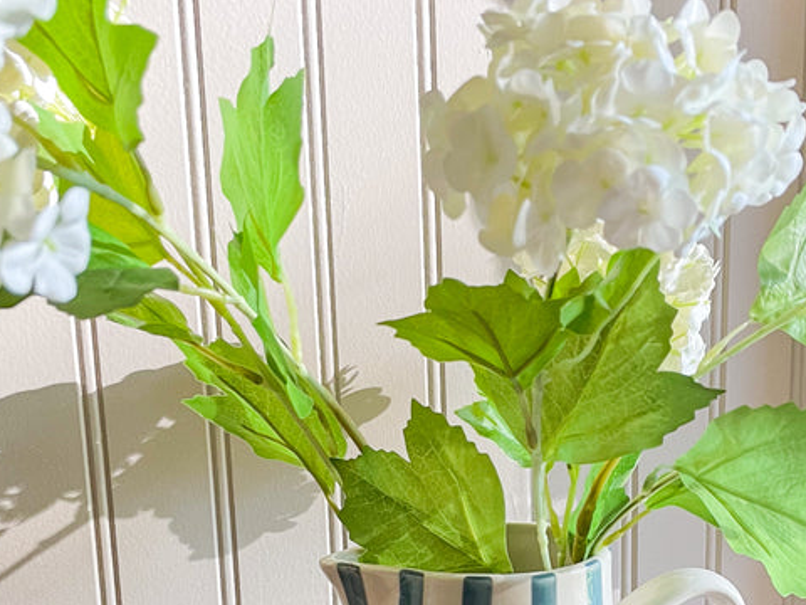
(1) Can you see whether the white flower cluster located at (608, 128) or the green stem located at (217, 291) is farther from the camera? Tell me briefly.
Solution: Farther: the green stem
